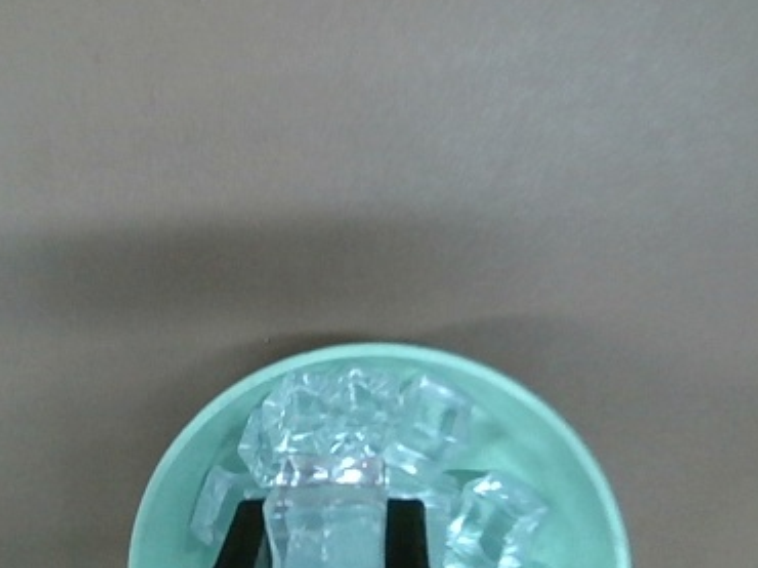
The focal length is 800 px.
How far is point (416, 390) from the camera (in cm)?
23.4
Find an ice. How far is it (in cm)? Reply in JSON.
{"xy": [502, 513], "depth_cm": 24.2}
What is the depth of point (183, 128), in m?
0.253
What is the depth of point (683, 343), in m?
0.256
